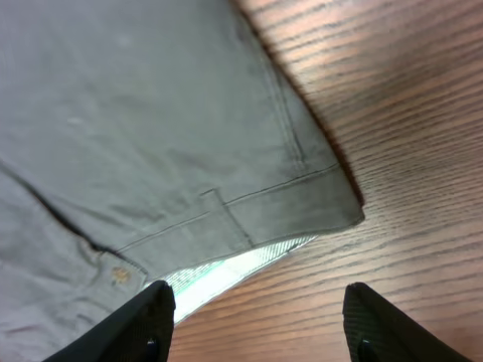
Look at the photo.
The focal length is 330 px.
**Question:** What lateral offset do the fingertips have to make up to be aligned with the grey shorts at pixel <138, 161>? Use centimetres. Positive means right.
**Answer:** -8.5

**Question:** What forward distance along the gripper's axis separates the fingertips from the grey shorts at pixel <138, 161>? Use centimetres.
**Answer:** 14.2

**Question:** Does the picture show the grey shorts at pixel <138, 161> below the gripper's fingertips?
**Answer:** no

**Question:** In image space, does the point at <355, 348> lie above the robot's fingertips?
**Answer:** no

